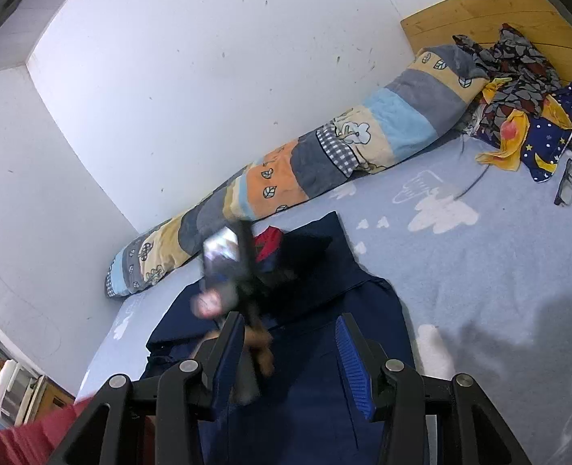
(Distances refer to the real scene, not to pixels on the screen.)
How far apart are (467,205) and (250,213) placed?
1.868 ft

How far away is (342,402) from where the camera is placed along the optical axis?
0.696ft

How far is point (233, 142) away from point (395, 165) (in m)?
0.812

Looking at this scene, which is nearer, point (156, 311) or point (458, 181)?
point (458, 181)

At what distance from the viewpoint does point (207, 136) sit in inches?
43.76

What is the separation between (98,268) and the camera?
0.999 m

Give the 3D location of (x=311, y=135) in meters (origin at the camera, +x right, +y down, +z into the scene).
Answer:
(0.074, -0.287, 0.694)

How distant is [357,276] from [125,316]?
968 mm

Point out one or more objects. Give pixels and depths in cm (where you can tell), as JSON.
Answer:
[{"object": "long patchwork bolster", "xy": [301, 167], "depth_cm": 66.2}, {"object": "light blue bed", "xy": [483, 280], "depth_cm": 22.7}, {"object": "large navy jacket", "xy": [321, 401], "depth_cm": 22.5}, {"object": "wooden headboard", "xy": [480, 15]}, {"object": "red collar", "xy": [267, 242], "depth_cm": 56.7}]

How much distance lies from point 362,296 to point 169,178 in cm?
121.3

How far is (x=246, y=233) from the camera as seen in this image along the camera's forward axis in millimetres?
269

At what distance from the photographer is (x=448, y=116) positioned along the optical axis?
18.28 inches

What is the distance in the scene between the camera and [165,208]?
4.272ft

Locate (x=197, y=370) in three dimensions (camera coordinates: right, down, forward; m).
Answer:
(-0.030, 0.045, 0.070)

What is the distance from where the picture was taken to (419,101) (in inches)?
19.81

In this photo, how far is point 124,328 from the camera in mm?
749

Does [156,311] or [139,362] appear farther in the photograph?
[156,311]

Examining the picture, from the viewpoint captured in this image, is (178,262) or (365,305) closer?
(365,305)
